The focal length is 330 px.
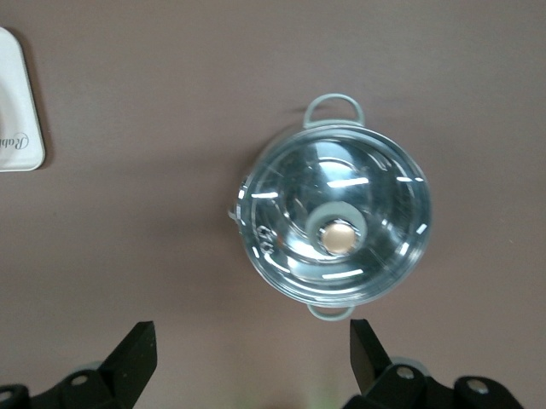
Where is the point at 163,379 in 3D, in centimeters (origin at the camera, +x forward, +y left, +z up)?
(66.7, 22.8, -35.5)

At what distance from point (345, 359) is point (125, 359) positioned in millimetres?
591

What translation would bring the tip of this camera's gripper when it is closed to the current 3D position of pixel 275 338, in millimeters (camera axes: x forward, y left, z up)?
(460, -11, -192)

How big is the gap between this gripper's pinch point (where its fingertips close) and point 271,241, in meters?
0.315

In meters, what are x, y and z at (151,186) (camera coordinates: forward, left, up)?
(0.558, 0.209, 0.033)

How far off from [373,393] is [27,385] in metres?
0.876

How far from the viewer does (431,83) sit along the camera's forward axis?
19.15 inches

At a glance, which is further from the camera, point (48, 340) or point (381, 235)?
point (48, 340)

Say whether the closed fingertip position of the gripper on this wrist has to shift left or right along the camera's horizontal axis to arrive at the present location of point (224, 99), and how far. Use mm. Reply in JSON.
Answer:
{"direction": "left", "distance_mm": 67}

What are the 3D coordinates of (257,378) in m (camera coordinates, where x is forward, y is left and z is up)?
(0.652, 0.036, -0.344)

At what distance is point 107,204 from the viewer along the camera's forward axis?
57.2 centimetres

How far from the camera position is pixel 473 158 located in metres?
0.512

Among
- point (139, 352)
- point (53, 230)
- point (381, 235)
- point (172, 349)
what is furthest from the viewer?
point (172, 349)

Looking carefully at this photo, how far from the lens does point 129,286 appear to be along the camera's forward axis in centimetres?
61.4

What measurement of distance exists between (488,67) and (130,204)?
60.3 cm

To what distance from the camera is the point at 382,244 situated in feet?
1.559

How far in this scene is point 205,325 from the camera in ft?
2.051

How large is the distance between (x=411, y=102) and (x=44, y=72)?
0.574 metres

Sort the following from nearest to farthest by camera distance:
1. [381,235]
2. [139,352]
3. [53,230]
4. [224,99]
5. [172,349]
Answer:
[139,352] → [381,235] → [224,99] → [53,230] → [172,349]

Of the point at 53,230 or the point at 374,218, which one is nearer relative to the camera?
the point at 374,218

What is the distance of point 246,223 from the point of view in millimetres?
458

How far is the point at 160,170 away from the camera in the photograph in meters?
0.549

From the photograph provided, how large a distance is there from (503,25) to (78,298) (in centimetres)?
83.7

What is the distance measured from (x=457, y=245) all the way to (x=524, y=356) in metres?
0.261

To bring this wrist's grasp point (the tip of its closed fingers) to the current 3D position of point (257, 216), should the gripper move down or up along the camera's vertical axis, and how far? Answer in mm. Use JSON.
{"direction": "up", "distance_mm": 44}

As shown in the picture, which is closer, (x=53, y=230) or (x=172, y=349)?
(x=53, y=230)

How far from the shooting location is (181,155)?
0.540 metres
